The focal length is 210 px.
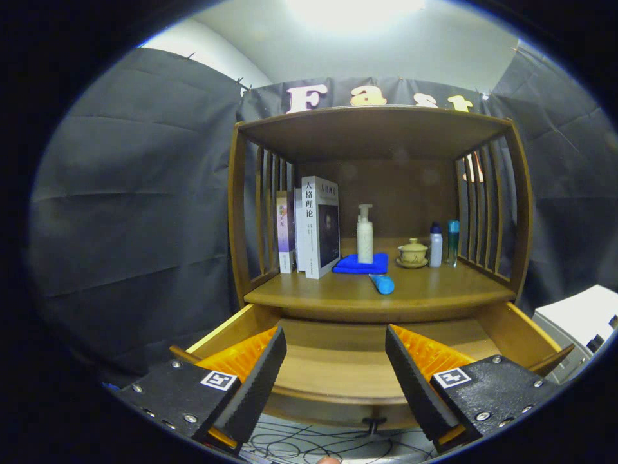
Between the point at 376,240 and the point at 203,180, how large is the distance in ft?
2.904

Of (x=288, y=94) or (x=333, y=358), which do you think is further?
(x=288, y=94)

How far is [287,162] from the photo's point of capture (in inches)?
25.16

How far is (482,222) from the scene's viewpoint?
0.394 metres

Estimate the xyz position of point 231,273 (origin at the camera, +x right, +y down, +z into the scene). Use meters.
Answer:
(-0.397, 0.235, 1.000)

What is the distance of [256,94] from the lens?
3.963ft

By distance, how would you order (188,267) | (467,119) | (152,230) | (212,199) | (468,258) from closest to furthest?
(467,119), (468,258), (152,230), (188,267), (212,199)

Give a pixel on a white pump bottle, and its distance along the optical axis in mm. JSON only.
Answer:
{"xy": [364, 236], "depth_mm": 541}

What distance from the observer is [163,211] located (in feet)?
2.530

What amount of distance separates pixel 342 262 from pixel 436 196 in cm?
38.6

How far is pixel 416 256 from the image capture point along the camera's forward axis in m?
0.486

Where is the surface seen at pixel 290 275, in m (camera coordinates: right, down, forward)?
(-0.050, 0.125, 0.522)

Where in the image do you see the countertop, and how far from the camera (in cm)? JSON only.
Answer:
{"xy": [430, 292], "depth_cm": 33.3}

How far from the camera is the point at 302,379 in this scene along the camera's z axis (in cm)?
26.0

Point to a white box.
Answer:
(584, 315)

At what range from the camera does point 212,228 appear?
0.961 metres

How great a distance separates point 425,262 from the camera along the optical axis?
490 mm

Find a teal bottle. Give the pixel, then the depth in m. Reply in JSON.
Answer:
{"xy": [452, 243], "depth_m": 0.486}

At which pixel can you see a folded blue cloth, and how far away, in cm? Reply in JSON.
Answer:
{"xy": [354, 267], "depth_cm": 51.3}

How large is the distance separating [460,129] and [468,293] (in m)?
0.377

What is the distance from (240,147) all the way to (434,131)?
0.399 meters

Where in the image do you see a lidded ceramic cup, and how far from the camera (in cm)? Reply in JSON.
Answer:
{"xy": [412, 252], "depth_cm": 48.6}
